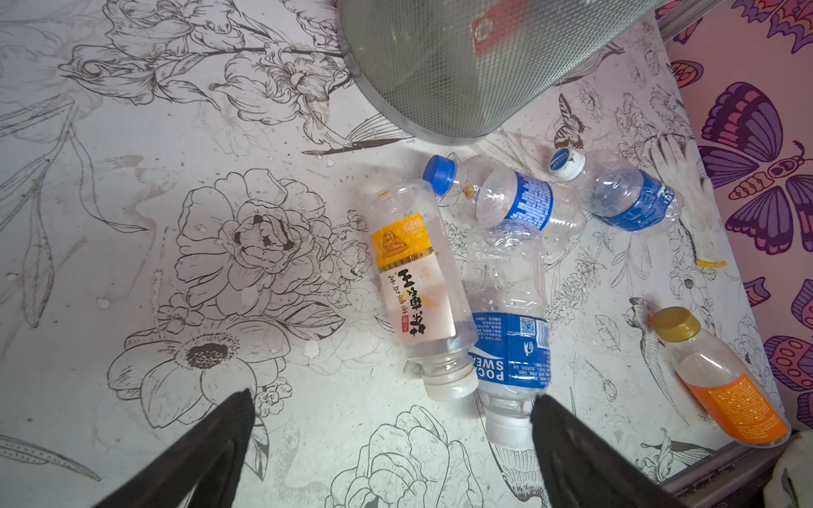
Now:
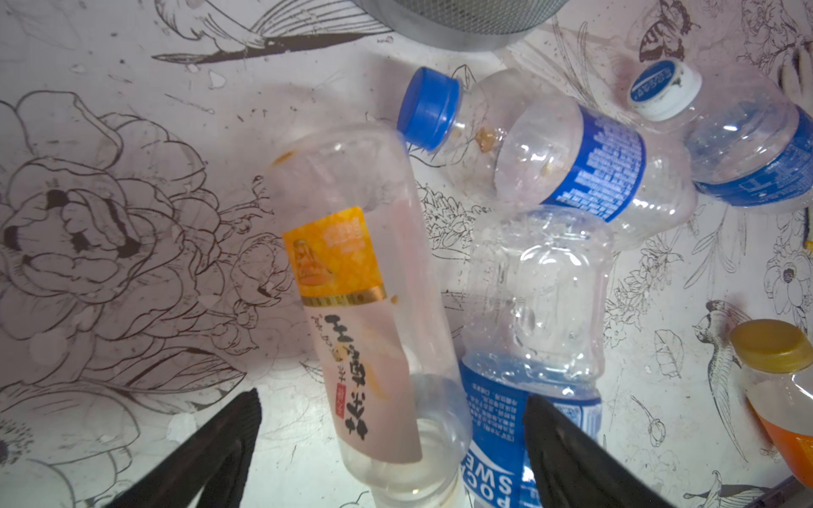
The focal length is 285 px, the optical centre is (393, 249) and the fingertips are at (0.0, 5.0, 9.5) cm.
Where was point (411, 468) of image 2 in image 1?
[446, 355]
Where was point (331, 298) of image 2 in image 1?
[404, 259]
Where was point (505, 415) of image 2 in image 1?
[495, 327]
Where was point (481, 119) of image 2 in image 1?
[465, 180]
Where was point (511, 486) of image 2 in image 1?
[503, 365]
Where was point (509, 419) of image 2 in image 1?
[497, 329]
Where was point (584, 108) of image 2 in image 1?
[517, 173]
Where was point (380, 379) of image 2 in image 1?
[431, 297]
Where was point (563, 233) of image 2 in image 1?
[515, 232]
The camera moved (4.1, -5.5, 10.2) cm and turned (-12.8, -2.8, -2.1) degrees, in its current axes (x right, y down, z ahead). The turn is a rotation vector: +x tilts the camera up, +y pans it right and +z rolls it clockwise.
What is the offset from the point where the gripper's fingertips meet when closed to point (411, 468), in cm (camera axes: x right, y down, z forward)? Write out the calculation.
Match in image 1: (446, 355)
Lens distortion: small
With the camera's turn undone = (446, 355) rotated by (12.8, 2.8, 2.1) degrees = (455, 290)
Disparity in y = 290 − 468 = -178 px
Pixels from centre = 290 − 249 = 41 px
Depth = (focal length × move down − pixels from centre × move ahead) / disparity = (285 × (-5.5) − 41 × 10.2) / (-178) = (-1567.5 − 418.2) / (-178) = -1985.7 / (-178) = 11.2 cm
Right of the camera ≈ 0.7 cm
Down from the camera ≈ 8.1 cm
From the fingertips = (right, down, depth) − fingertips = (0.7, 8.1, 11.2) − (0.0, 5.0, 9.5) = (0.7, 3.1, 1.7) cm
Between the fingers? no
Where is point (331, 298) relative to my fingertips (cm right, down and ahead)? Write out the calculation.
Match in image 1: (404, 259)
Lens distortion: small
With the camera's turn undone = (404, 259) rotated by (12.8, 2.8, 2.1) degrees = (419, 195)
Disparity in y = 195 − 298 = -103 px
Pixels from centre = 195 − 249 = -54 px
Depth = (focal length × move down − pixels from centre × move ahead) / disparity = (285 × (-5.5) − (-54) × 10.2) / (-103) = (-1567.5 − (-550.8)) / (-103) = -1016.7 / (-103) = 9.9 cm
Right of the camera = (x − centre x) × depth / focal length = (331 − 393) × 9.9 / 285 = -2.2 cm
Down from the camera = (y − centre y) × depth / focal length = (298 − 249) × 9.9 / 285 = 1.7 cm
From the fingertips = (right, down, depth) − fingertips = (-2.2, 1.7, 9.9) − (0.0, 5.0, 9.5) = (-2.2, -3.3, 0.4) cm
Between the fingers? no
